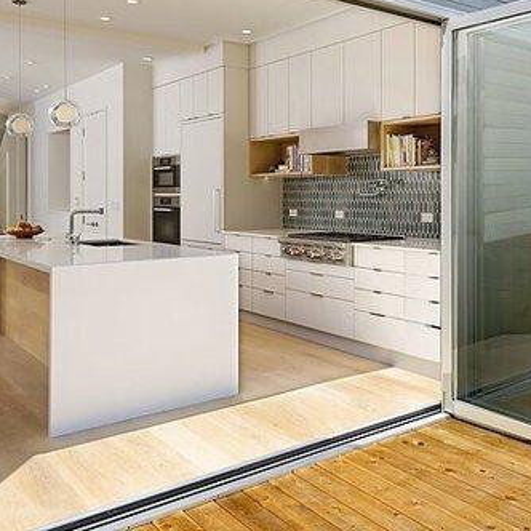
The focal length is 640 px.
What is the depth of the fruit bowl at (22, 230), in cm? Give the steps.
Edges: (5, 230), (44, 230)
Actual size ≈ 31.8 cm
Size in the image = 44 - 5 = 39 px
Depth = focal length * actual size / size in the image = 640 * 31.8 / 39 = 521.8 cm
